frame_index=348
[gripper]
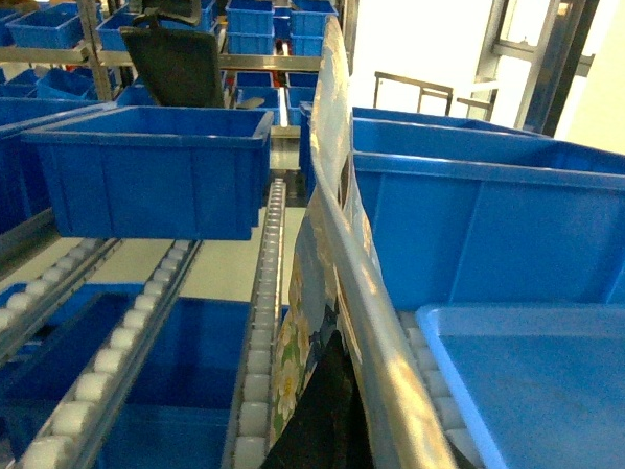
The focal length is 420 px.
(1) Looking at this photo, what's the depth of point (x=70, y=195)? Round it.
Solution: 62 centimetres
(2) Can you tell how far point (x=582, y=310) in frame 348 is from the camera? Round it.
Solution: 43 centimetres
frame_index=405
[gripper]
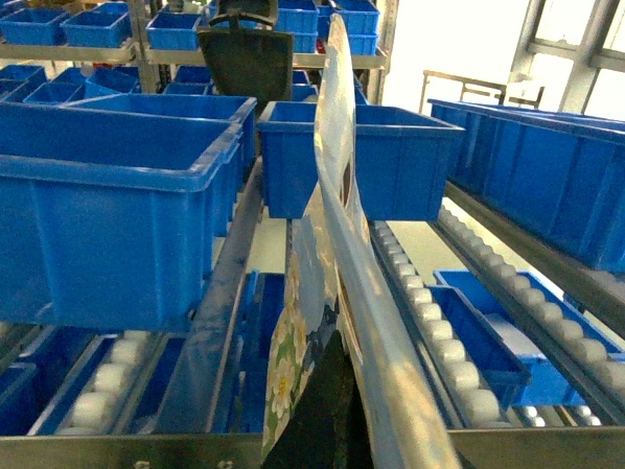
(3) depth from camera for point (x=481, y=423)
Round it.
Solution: 35 centimetres
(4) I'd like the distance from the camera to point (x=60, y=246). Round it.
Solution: 37 centimetres
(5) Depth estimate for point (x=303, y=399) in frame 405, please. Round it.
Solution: 7 centimetres
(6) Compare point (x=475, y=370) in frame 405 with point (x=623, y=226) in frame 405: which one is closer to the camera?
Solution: Point (x=475, y=370) in frame 405
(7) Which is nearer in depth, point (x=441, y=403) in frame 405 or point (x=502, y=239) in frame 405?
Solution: Point (x=441, y=403) in frame 405
